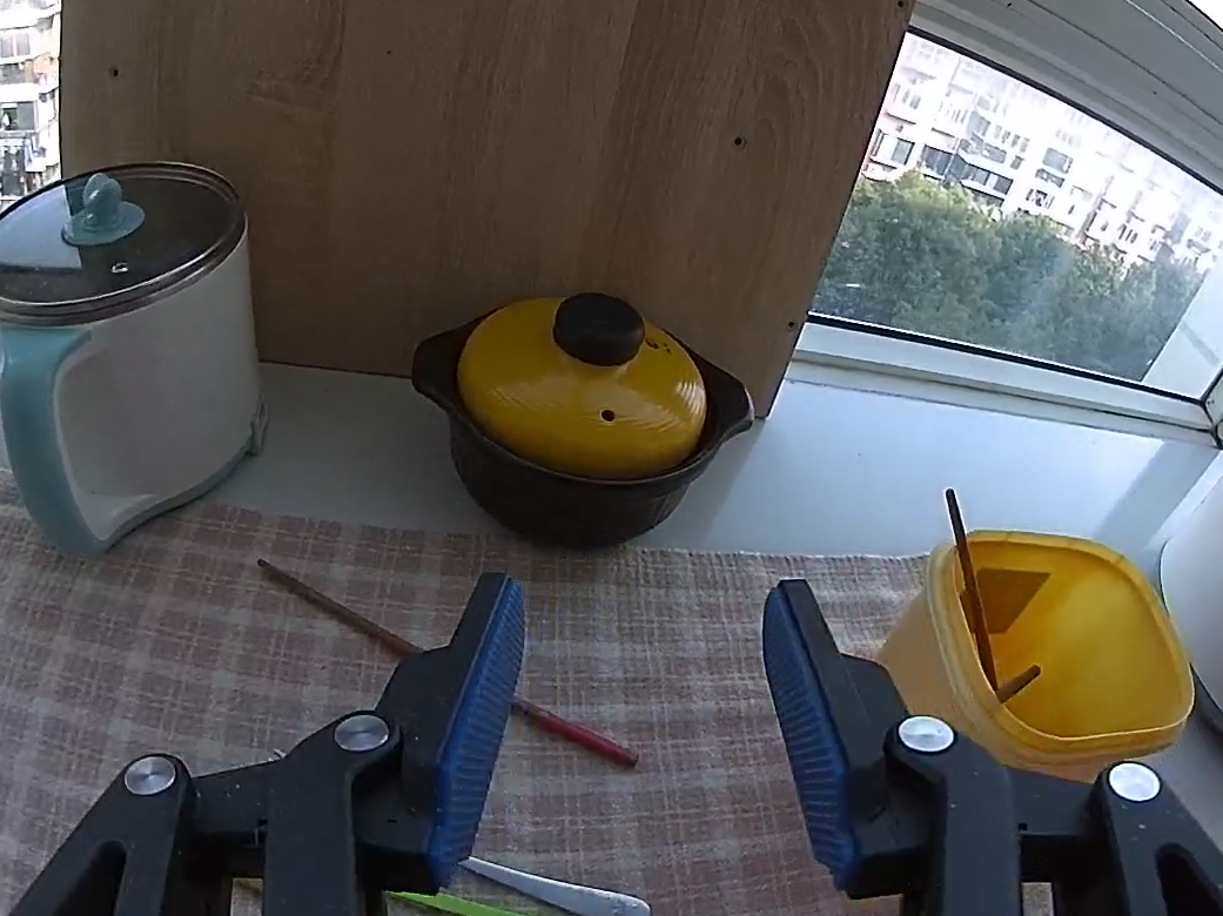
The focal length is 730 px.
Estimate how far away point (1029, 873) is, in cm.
6.2
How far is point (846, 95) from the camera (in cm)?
42.8
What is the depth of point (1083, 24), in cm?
42.2
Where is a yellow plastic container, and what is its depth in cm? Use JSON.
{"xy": [1069, 606], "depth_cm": 33.3}
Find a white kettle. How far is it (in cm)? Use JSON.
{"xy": [109, 283], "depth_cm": 26.9}
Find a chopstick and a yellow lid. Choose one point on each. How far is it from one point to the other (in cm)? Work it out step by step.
Chopstick: pixel (541, 718), depth: about 32.8 cm
Yellow lid: pixel (573, 384), depth: about 38.3 cm
Gap across the image: about 16.4 cm
Depth gap = 38.3 - 32.8 = 5.5 cm
Straight-line distance = sqrt(gap across the image^2 + depth gap^2) = sqrt(16.4^2 + 5.5^2) = 17.3 cm
